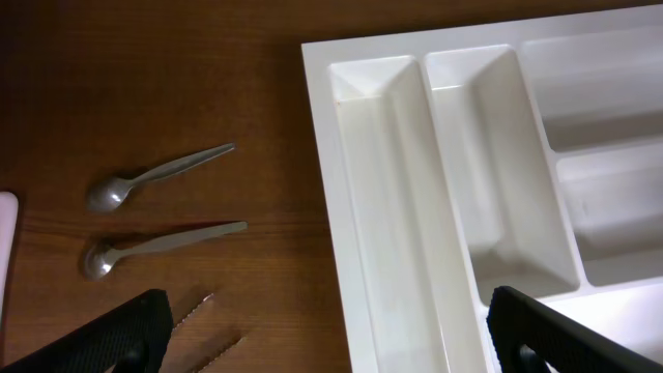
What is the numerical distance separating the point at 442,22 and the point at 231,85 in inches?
8.50

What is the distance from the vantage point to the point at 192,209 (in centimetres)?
28.4

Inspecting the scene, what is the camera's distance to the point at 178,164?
289 millimetres

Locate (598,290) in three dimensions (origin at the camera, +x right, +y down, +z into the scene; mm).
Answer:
(192, 74, 240)

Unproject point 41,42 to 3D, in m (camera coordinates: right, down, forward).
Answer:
(-0.268, -0.133, 0.307)

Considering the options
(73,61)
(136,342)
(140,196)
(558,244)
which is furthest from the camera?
(73,61)

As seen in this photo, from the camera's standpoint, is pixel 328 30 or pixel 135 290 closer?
pixel 135 290

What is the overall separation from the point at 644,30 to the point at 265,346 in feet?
1.354

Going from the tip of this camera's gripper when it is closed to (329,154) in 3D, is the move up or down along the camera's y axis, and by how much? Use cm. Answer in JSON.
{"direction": "up", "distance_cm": 5.8}

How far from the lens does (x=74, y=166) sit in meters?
0.286

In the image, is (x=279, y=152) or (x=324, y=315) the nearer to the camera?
(x=324, y=315)

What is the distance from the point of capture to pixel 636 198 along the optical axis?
0.990ft

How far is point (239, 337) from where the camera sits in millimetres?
265

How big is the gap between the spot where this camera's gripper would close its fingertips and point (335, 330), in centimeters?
19.3

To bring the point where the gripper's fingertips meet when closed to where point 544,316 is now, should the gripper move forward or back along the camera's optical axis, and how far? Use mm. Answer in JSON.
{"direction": "back", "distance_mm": 22}

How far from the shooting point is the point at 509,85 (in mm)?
284

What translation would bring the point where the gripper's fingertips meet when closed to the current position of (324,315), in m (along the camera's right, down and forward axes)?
(-0.006, 0.070, 0.177)

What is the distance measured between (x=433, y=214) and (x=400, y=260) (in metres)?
0.047

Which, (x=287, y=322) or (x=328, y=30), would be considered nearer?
(x=287, y=322)

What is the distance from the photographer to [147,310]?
84 mm

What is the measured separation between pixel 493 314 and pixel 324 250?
19.6 centimetres

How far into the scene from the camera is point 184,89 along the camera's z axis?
0.305 meters

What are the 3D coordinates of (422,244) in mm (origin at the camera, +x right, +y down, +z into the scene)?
(76, 48, 287)

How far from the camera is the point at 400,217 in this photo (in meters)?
0.291

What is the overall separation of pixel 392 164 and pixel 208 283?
0.184 m

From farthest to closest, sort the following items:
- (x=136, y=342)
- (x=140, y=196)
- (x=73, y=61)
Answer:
1. (x=73, y=61)
2. (x=140, y=196)
3. (x=136, y=342)

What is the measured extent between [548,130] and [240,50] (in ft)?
0.978
